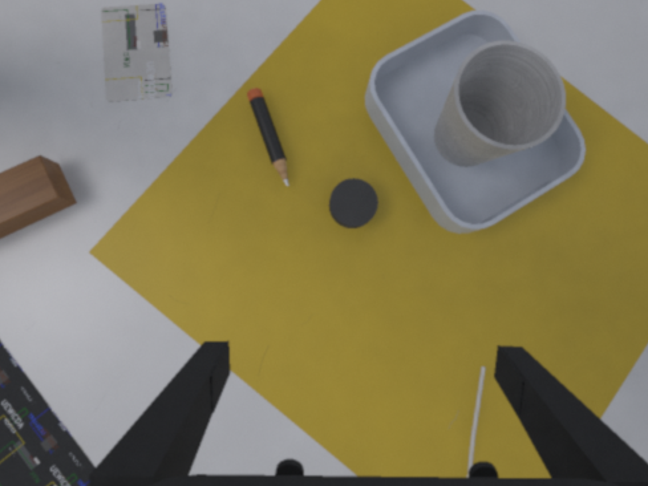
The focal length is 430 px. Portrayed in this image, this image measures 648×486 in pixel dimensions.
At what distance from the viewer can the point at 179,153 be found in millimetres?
361

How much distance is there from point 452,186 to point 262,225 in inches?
6.44

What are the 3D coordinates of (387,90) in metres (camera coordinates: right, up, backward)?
(0.055, 0.133, -0.368)

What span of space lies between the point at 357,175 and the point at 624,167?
24.0 cm

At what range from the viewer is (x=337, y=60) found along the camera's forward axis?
372 millimetres

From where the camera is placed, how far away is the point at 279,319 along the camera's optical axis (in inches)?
13.89

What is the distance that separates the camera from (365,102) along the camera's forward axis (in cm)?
36.6

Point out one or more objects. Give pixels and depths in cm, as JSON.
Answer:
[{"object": "cap", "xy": [353, 203], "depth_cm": 34.3}, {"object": "cup", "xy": [499, 104], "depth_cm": 33.9}, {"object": "marker", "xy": [268, 132], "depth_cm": 35.2}, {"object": "card", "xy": [136, 52], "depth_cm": 36.7}, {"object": "tray", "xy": [417, 109], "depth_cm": 36.7}]

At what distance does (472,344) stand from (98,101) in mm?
370

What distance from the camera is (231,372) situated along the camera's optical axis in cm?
34.9

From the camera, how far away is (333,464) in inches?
13.60

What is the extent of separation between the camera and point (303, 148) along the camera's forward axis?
36.5 centimetres

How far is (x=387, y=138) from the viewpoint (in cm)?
35.9

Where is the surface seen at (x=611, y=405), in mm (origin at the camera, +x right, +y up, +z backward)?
(237, -133, -355)
